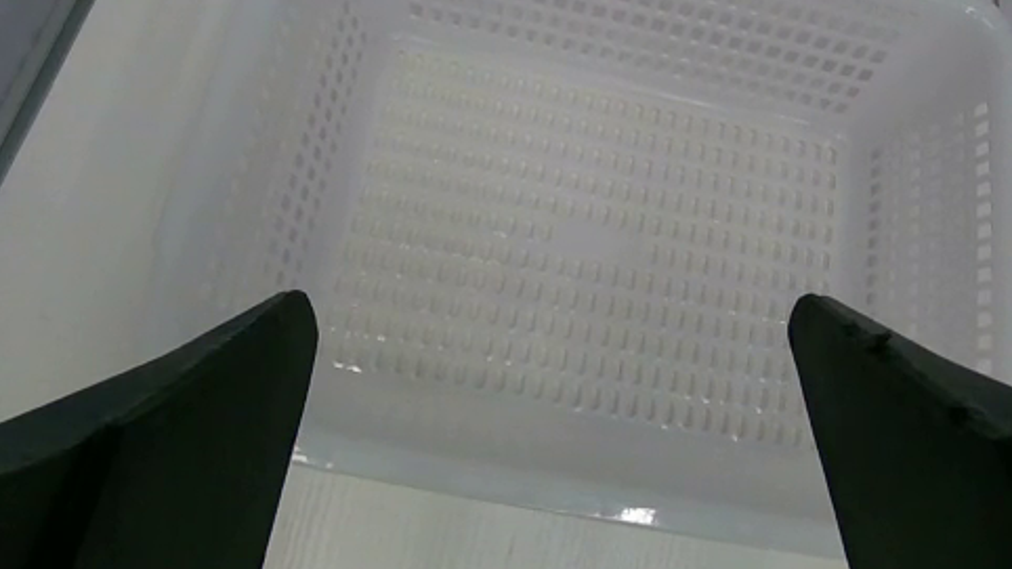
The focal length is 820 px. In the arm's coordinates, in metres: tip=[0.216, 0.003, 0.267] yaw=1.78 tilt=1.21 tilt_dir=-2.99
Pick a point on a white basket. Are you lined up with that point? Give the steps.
White basket: pixel (555, 137)
Where the gripper would land if lowered straight down: (481, 430)
Error right in the image ≈ 0.032 m
Error up in the image ≈ 0.155 m
Image right, in the arm's axes = (cos(yaw), sin(yaw)) = (cos(1.78), sin(1.78)) = (-0.208, 0.978)
Image up, in the arm's axes = (-sin(yaw), cos(yaw)) = (-0.978, -0.208)
Move = error right * image right + error up * image up = 0.032 * (-0.208, 0.978) + 0.155 * (-0.978, -0.208) = (-0.158, -0.001) m
Target = tip + move = (0.216, 0.003) + (-0.158, -0.001) = (0.058, 0.002) m
Distance to move = sqrt((-0.158)^2 + (-0.001)^2) = 0.158 m
Lined up (within 0.02 m)? 0.158 >= 0.02, so no
